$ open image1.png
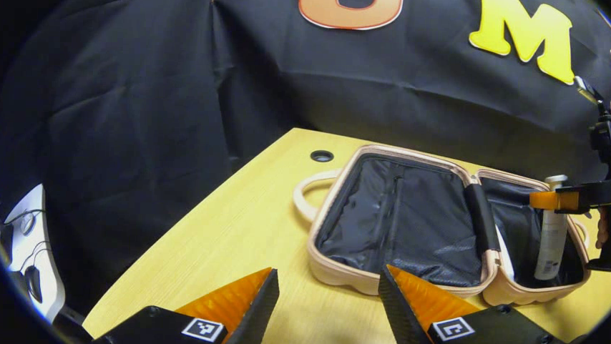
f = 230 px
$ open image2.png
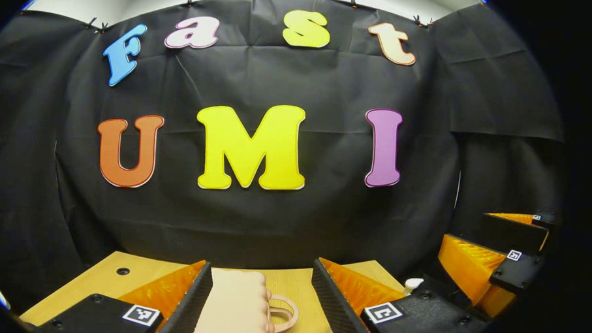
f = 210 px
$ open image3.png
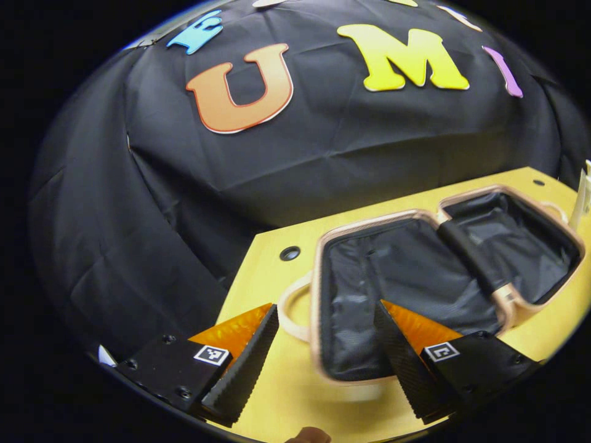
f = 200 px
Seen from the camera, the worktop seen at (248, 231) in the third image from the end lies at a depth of 12 inches.
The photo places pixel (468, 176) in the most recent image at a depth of 16 inches.
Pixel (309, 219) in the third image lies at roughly 21 inches from the camera.
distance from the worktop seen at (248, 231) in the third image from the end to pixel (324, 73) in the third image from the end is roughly 18 inches
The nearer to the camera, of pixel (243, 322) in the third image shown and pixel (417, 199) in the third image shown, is pixel (243, 322) in the third image shown.
